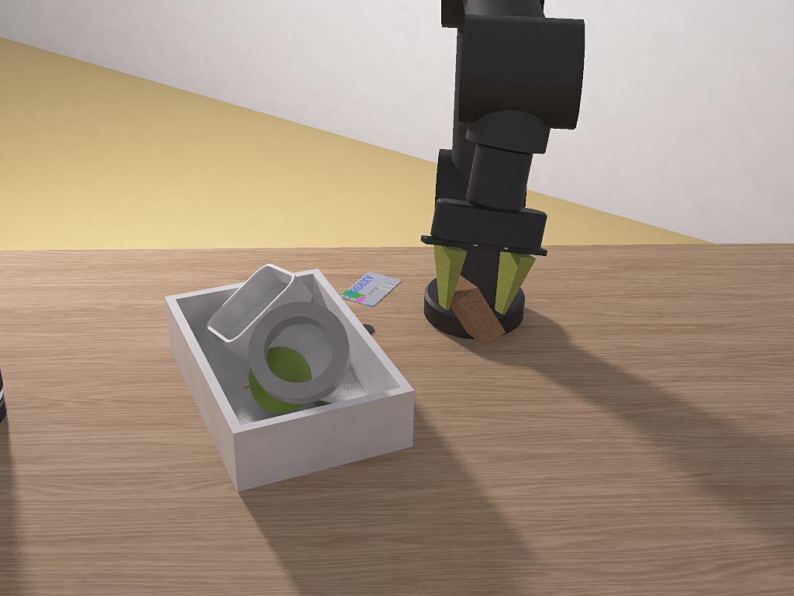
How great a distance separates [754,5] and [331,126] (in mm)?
1813

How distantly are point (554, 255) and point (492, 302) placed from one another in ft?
0.789

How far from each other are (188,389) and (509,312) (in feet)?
1.365

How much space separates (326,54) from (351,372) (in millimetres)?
3138

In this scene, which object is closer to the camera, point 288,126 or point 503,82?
point 503,82

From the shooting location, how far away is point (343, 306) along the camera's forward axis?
4.209 ft

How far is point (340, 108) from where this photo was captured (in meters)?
4.294

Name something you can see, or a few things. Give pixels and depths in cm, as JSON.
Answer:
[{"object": "box", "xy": [475, 313], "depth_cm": 103.3}]

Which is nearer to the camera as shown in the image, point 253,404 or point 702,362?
point 253,404

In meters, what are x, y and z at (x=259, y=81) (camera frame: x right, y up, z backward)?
(-0.588, 0.926, -4.508)

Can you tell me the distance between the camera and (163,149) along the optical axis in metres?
4.182

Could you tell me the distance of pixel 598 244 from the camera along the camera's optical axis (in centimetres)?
352.1

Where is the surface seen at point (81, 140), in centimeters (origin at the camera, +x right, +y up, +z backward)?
(-127.1, 63.2, -424.5)

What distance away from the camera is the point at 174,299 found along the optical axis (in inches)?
50.85

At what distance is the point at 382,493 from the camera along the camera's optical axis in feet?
3.602

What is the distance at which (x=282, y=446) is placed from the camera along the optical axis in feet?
3.583

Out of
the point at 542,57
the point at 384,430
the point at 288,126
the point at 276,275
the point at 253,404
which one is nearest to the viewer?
the point at 542,57

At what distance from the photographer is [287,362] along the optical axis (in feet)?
3.851
